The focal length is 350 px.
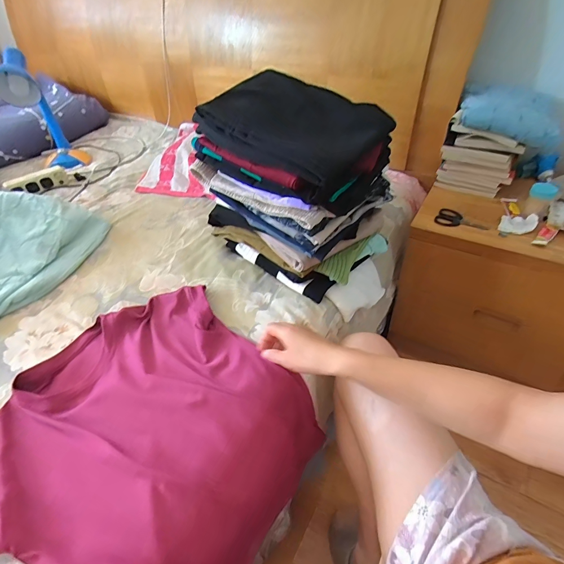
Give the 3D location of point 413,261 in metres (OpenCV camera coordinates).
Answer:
(0.331, -0.051, 0.873)

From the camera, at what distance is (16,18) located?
152.0 centimetres

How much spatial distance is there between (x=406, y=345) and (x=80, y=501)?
89.1cm

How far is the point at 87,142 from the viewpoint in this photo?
139.9cm

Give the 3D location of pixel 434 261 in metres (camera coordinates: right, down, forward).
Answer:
(0.369, -0.050, 0.836)

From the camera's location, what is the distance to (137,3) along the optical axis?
110.9cm

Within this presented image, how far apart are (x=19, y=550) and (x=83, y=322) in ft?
1.244

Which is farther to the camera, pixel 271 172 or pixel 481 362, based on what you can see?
pixel 481 362

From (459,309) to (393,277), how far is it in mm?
180

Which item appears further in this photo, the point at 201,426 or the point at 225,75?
the point at 225,75

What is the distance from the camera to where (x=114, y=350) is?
61.4 cm

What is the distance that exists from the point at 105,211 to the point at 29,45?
1.173 metres

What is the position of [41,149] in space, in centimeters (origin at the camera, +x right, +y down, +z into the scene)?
(-90.5, -49.8, 130.2)

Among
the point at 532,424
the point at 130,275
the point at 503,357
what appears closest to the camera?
the point at 532,424

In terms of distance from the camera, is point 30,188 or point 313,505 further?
point 30,188

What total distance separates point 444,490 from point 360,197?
460 mm

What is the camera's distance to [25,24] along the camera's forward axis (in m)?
1.496

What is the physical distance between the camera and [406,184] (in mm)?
995

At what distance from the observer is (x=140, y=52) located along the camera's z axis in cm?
121.2

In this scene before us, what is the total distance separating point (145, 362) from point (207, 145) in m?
0.400

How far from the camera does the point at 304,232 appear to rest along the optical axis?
0.608 metres

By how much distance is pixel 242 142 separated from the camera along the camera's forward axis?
583 millimetres

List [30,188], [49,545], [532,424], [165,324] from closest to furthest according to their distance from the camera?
[532,424], [49,545], [165,324], [30,188]
